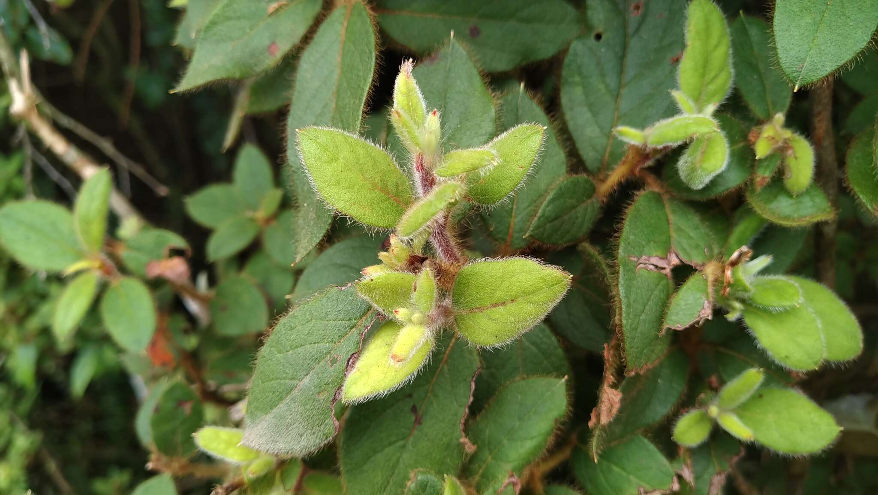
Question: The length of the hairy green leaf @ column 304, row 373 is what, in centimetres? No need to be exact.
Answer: 5 cm

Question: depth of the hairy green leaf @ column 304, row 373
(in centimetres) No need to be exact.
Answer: 20 cm

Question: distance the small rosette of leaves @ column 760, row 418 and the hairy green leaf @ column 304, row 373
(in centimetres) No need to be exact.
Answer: 14 cm

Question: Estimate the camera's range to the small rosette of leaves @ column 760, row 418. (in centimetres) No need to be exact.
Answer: 22 cm

